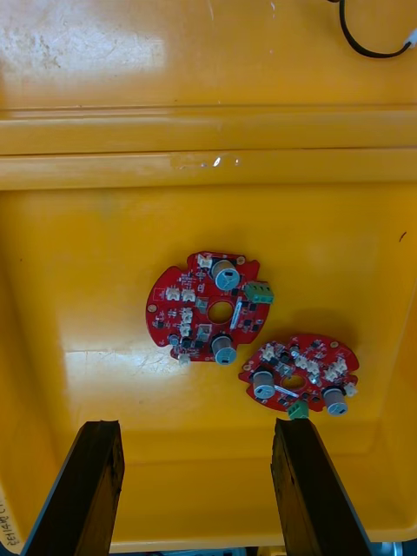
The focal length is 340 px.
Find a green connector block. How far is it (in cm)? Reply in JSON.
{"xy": [255, 292], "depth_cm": 23.5}
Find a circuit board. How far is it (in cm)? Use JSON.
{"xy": [178, 309], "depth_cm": 24.2}
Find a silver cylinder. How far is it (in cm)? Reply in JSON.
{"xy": [221, 348], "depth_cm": 24.6}
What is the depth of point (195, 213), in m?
0.228
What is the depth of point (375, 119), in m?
0.148
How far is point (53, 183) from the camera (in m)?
0.157
